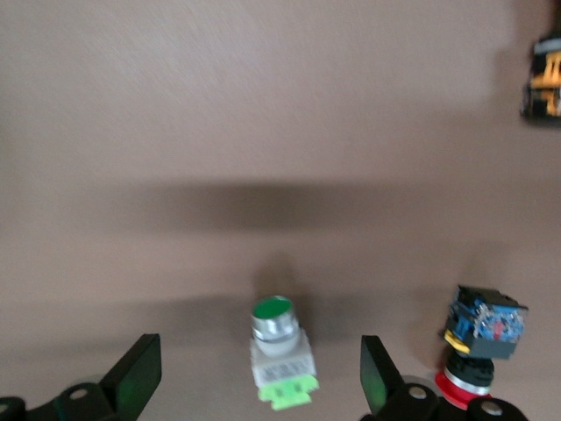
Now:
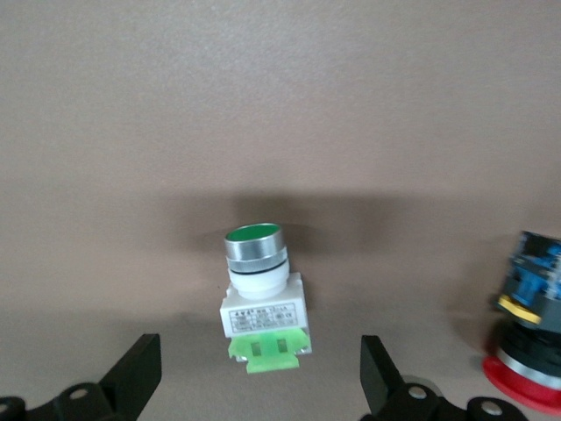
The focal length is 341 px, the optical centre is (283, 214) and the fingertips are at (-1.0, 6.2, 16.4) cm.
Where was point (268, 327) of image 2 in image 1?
[288, 376]
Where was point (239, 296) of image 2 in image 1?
[265, 356]
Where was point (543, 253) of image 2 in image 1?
[471, 303]
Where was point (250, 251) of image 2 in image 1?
[272, 326]
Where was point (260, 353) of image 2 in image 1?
[282, 395]
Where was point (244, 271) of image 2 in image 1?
[269, 339]
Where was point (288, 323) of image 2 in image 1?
[302, 371]
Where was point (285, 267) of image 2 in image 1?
[298, 333]
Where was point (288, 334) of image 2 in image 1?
[302, 379]
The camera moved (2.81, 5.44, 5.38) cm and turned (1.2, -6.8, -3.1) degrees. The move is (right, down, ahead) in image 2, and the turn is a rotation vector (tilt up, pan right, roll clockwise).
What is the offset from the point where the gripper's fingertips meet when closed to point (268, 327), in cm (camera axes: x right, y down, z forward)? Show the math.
Same point in image 1: (288, 376)
Lens distortion: small
Without the rotation = (288, 376) rotated by (-1.2, 6.8, 3.1) degrees = (320, 387)
Parallax in y = 387 - 327 = 60 px
Pixels from centre = 387 - 214 = 173 px
Depth = (focal length * move down - pixels from centre * move ahead) / parallax = (341 * 5.44 - 173 * 5.38) / 60 = (1855.04 - 930.74) / 60 = 924.3 / 60 = 15.4 cm
Right of the camera = (x - centre x) * depth / focal length = (268 - 283) * 15.4 / 341 = -0.7 cm
Down from the camera = (y - centre y) * depth / focal length = (327 - 214) * 15.4 / 341 = 5.1 cm
From the fingertips = (right, down, depth) - fingertips = (-0.7, 5.1, 15.4) - (-1.0, 6.2, 16.4) = (0.3, -1.1, -1.0) cm
Is that point where the fingertips would close? maybe
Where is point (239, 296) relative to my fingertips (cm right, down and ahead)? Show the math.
Same point in image 1: (265, 356)
Lens distortion: small
Without the rotation = (265, 356) rotated by (-1.2, 6.8, 3.1) degrees = (298, 364)
Parallax in y = 364 - 296 = 68 px
Pixels from centre = 364 - 214 = 150 px
Depth = (focal length * move down - pixels from centre * move ahead) / parallax = (341 * 5.44 - 150 * 5.38) / 68 = (1855.04 - 807) / 68 = 1048.04 / 68 = 15.4 cm
Right of the camera = (x - centre x) * depth / focal length = (239 - 283) * 15.4 / 341 = -2.0 cm
Down from the camera = (y - centre y) * depth / focal length = (296 - 214) * 15.4 / 341 = 3.7 cm
From the fingertips = (right, down, depth) - fingertips = (-2.0, 3.7, 15.4) - (-1.0, 6.2, 16.4) = (-1.0, -2.5, -1.0) cm
Is that point where the fingertips would close? no
